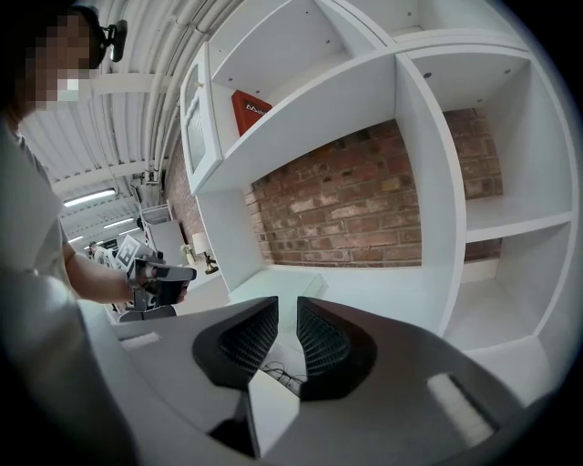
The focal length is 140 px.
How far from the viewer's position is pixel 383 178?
1.221 feet

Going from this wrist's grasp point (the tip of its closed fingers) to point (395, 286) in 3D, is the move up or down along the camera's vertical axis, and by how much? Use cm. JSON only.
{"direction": "down", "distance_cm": 12.4}

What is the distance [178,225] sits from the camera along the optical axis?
196.1cm

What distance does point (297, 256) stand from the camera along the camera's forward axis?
0.682 metres

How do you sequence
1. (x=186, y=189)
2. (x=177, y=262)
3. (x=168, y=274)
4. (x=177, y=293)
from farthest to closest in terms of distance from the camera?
(x=177, y=262), (x=186, y=189), (x=177, y=293), (x=168, y=274)

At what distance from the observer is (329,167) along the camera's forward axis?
46.3cm

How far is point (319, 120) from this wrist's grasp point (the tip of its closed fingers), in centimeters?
33.7

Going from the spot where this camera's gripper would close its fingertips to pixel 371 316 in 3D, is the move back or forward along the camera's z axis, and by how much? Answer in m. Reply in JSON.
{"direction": "back", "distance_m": 0.038}

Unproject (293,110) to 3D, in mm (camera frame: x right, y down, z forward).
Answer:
(5, -220, 203)

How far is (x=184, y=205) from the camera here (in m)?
1.658

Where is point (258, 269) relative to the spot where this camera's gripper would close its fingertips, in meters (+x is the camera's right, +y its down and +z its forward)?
(-0.167, 0.155, 0.596)

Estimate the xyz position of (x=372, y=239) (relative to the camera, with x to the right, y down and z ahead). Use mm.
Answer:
(292, 33, 450)

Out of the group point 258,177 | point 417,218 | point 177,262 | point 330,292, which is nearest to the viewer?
point 417,218

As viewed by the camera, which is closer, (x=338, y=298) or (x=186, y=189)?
(x=338, y=298)

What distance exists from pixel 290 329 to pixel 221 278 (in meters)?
0.944

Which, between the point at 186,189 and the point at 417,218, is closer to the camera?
the point at 417,218

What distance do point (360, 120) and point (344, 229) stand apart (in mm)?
361

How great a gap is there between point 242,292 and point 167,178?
10.499 feet

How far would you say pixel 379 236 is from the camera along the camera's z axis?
16.99 inches

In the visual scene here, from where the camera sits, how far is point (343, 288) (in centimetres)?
46.7

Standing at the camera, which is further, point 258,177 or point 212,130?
point 258,177

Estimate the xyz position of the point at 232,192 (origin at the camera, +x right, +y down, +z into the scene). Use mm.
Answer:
(-287, -190, 634)

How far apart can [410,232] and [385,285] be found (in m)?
0.191

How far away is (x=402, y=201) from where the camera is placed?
35.8 cm

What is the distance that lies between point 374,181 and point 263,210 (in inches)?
21.35

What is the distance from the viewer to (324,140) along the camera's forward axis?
1.180 ft

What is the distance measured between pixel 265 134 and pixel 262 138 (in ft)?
0.060
